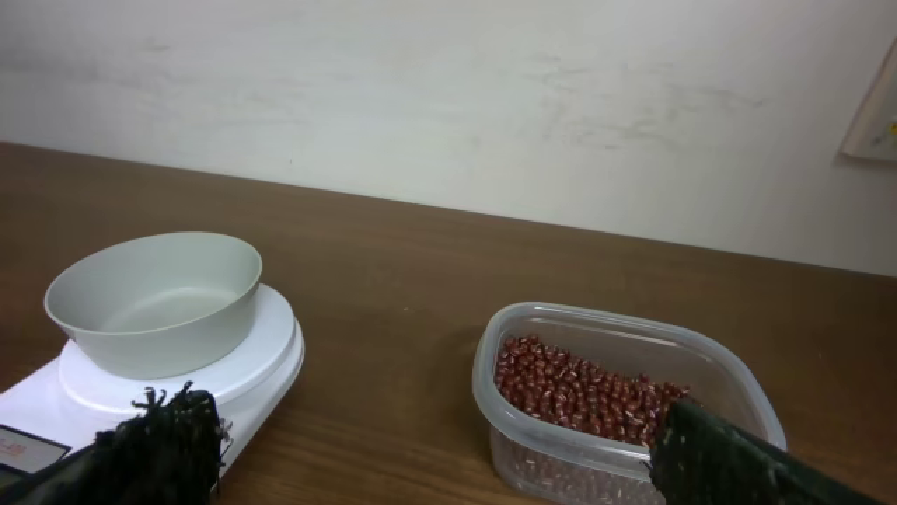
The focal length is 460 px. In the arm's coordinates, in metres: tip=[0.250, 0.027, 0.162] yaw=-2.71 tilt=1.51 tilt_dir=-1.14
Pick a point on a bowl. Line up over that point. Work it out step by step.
Bowl: pixel (147, 302)
Going straight down, the gripper lands: below the picture
Gap right in the picture ≈ -0.213 m
Gap up in the picture ≈ 0.206 m
Picture right, in the arm's axes = (cos(yaw), sin(yaw)) = (cos(-2.71), sin(-2.71)) = (-0.908, -0.418)
Picture up, in the arm's axes = (-sin(yaw), cos(yaw)) = (0.418, -0.908)
Move = gap right × picture right + gap up × picture up = -0.213 × (-0.908, -0.418) + 0.206 × (0.418, -0.908) = (0.280, -0.098) m
New position = tip + move = (0.250, 0.027) + (0.280, -0.098) = (0.530, -0.071) m
Length of the move = √(0.280² + (-0.098)²) = 0.297 m
Lined up already (within 0.02 m)? 0.297 ≥ 0.02, so no
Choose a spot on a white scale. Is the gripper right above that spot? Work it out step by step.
White scale: pixel (70, 400)
Going straight down, the gripper lands: below the picture
Gap right in the picture ≈ -0.216 m
Gap up in the picture ≈ 0.126 m
Picture right, in the arm's axes = (cos(yaw), sin(yaw)) = (cos(-2.71), sin(-2.71)) = (-0.908, -0.418)
Picture up, in the arm's axes = (-sin(yaw), cos(yaw)) = (0.418, -0.908)
Move = gap right × picture right + gap up × picture up = -0.216 × (-0.908, -0.418) + 0.126 × (0.418, -0.908) = (0.249, -0.024) m
New position = tip + move = (0.250, 0.027) + (0.249, -0.024) = (0.499, 0.003) m
Length of the move = √(0.249² + (-0.024)²) = 0.250 m
Lined up (within 0.02 m)? 0.250 ≥ 0.02, so no
